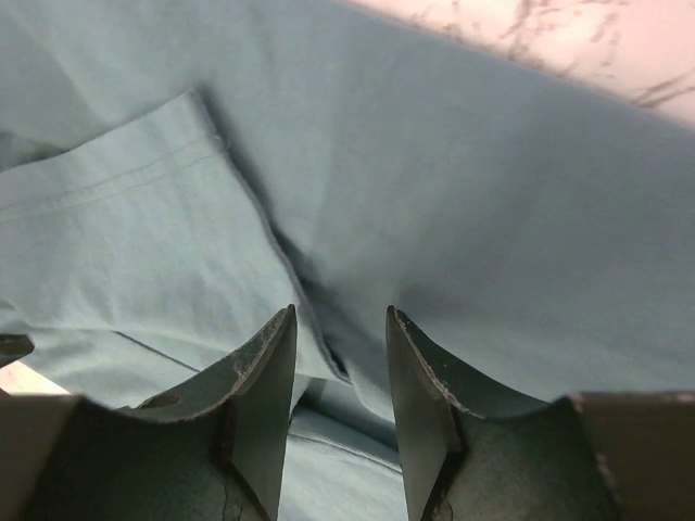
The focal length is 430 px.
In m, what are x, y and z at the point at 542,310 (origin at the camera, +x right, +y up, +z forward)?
(0.063, -0.016, 0.135)

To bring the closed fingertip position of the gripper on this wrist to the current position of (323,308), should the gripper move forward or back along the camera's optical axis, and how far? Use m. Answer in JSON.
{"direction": "forward", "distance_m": 0.021}

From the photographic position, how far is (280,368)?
112mm

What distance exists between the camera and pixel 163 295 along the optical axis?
0.194 metres

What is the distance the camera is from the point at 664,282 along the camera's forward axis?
118mm

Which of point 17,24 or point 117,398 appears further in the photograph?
point 117,398

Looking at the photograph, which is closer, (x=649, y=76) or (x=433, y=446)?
(x=433, y=446)

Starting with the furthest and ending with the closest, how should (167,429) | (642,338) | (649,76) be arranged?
1. (642,338)
2. (649,76)
3. (167,429)

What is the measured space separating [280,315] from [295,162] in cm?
5.6

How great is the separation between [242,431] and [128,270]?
154mm

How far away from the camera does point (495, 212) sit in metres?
0.130

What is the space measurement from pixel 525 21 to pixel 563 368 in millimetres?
106

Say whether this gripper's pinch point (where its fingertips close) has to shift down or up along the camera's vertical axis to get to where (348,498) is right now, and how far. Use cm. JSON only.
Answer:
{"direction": "down", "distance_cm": 9.9}

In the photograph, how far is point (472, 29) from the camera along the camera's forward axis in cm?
11.7

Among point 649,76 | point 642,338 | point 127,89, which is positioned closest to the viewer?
point 649,76

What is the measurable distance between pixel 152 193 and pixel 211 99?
0.049 m

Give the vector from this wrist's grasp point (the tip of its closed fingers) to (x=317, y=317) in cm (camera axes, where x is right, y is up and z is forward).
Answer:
(-0.9, -0.2, 2.2)

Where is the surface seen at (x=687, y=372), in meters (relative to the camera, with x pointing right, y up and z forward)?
(0.101, -0.033, 0.124)

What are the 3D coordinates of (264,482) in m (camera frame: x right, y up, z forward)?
(-0.018, -0.048, 0.092)

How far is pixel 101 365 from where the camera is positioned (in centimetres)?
25.5

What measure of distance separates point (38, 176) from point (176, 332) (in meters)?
0.100

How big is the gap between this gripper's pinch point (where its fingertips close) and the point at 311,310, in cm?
2.1

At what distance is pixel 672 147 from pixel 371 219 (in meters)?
0.086

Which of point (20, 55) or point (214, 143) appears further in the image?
point (20, 55)

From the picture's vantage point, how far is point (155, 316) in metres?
0.197

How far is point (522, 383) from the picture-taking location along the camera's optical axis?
148mm

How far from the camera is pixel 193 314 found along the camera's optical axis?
0.188 metres
